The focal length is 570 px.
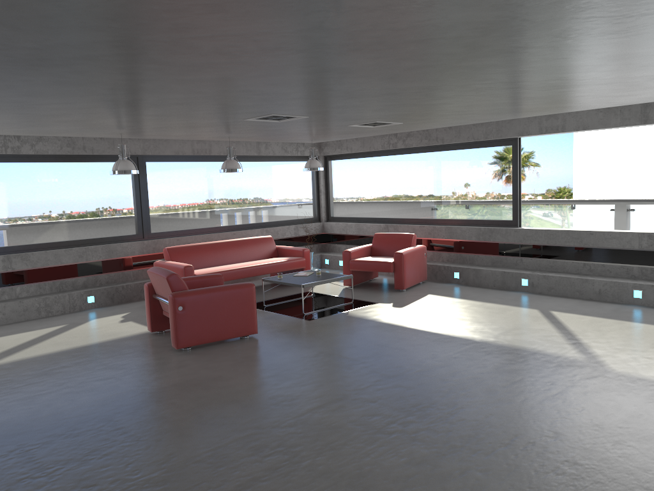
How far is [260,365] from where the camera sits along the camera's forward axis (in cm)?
583

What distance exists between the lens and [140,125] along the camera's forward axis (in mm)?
7051

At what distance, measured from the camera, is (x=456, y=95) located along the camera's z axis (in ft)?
18.4

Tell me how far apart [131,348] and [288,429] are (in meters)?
3.11

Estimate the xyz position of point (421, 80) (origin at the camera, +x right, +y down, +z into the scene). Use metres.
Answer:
(0.78, -1.36, 4.66)

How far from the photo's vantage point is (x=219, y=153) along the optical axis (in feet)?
35.7

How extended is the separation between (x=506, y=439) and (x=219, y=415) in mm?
2219

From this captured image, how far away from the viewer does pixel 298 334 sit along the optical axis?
22.9ft

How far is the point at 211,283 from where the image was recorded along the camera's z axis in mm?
7599

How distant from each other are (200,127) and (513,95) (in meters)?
4.01

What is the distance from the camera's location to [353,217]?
12385 mm

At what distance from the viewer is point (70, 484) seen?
3592 mm

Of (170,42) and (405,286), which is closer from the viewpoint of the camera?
(170,42)

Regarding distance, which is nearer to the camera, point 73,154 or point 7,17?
point 7,17

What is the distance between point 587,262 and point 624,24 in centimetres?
610

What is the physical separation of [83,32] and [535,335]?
18.2ft

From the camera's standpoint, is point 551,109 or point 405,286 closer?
point 551,109

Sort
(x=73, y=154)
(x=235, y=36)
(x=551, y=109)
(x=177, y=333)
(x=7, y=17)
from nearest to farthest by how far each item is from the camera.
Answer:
(x=7, y=17) < (x=235, y=36) < (x=177, y=333) < (x=551, y=109) < (x=73, y=154)

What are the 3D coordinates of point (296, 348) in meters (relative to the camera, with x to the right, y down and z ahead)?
(-0.34, 1.16, 6.37)

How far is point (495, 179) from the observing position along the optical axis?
9.80m

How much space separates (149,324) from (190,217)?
12.5 ft

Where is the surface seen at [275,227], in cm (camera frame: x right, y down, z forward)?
(-108, -38, 1194)

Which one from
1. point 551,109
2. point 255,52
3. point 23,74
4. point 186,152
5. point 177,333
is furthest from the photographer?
point 186,152
